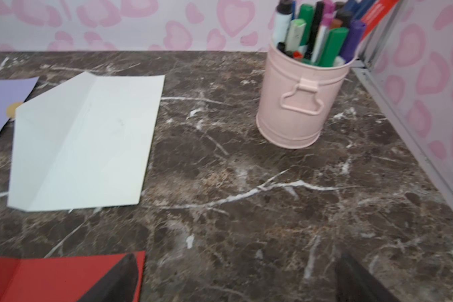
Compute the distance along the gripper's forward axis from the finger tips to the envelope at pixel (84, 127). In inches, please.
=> 8.4 inches
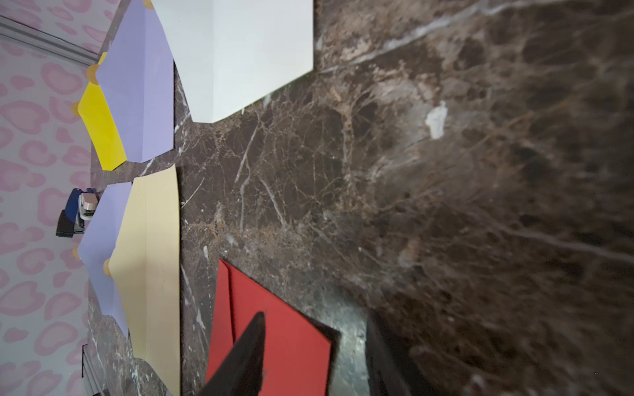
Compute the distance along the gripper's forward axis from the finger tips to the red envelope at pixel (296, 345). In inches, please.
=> 0.6 inches
